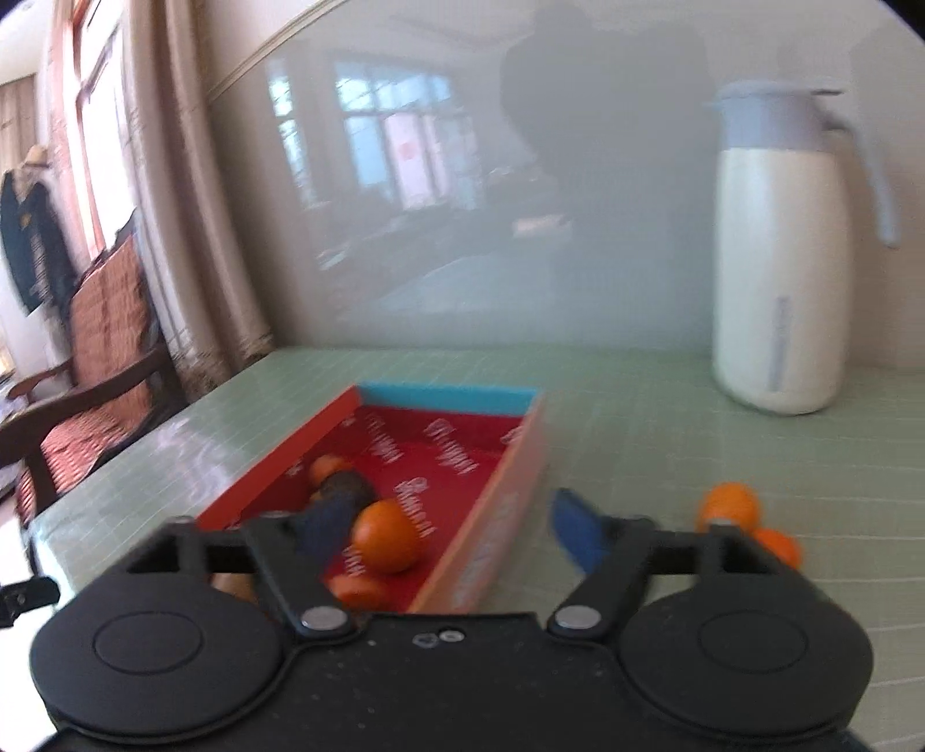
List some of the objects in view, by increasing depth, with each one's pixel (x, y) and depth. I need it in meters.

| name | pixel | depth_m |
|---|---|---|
| orange fruit | [785, 547] | 0.147 |
| orange fruit | [735, 502] | 0.181 |
| orange fruit | [358, 592] | 0.195 |
| orange fruit | [386, 541] | 0.219 |
| white thermos jug | [784, 273] | 0.229 |
| orange fruit | [324, 466] | 0.303 |
| red cardboard box | [465, 464] | 0.319 |
| beige curtain | [214, 324] | 0.697 |

